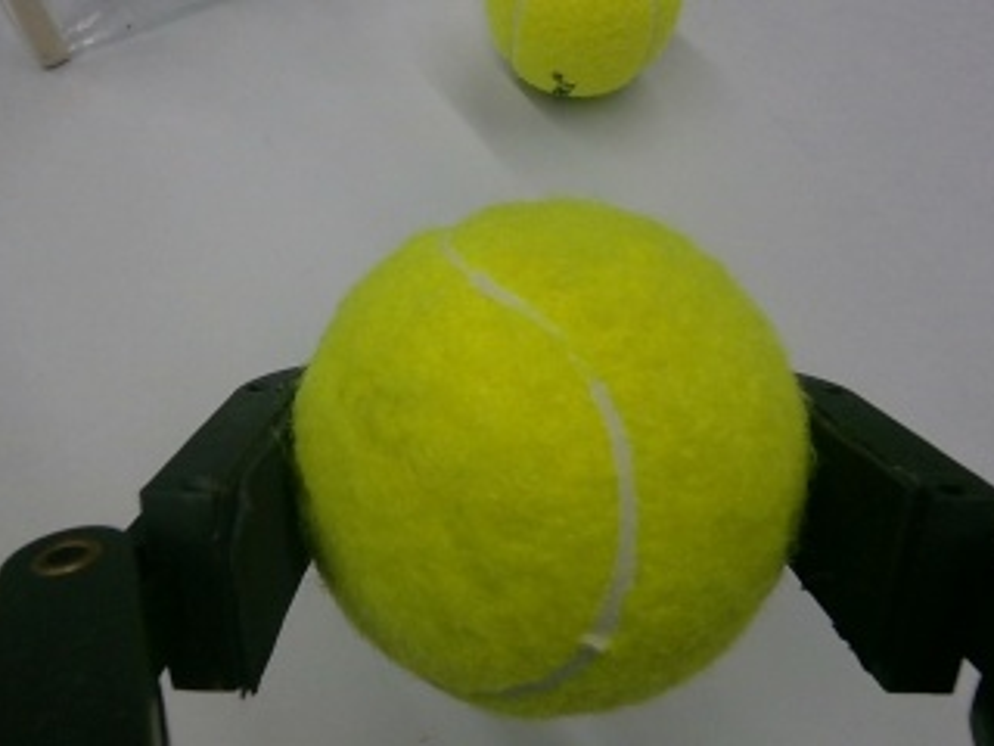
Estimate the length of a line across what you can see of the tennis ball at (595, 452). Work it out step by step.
Actual size ~ 5.9 cm
Opposite edges: (305, 484), (805, 429)
Size in the image = sqrt((805 - 305)**2 + (484 - 429)**2) = 503 px
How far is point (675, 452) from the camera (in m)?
0.068
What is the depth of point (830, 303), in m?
0.226
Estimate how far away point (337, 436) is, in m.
0.077
